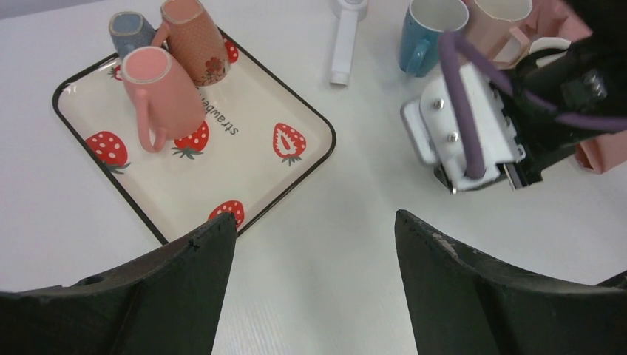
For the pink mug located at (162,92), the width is 0.08 metres.
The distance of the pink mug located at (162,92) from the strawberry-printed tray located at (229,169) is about 0.12 metres.
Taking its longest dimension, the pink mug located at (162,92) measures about 0.12 metres.
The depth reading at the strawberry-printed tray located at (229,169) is 0.43 metres.
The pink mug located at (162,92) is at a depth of 0.37 metres.
